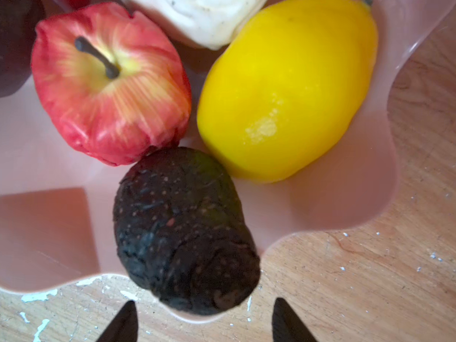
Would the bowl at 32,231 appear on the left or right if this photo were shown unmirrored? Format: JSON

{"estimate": "left"}

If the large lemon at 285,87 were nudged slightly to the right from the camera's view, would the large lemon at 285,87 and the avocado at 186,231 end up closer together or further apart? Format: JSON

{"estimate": "further apart"}

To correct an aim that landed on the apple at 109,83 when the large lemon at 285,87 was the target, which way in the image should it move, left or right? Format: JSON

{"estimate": "right"}

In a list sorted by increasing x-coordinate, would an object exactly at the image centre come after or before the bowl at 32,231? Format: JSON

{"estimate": "after"}

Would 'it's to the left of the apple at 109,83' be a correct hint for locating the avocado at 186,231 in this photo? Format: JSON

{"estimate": "no"}

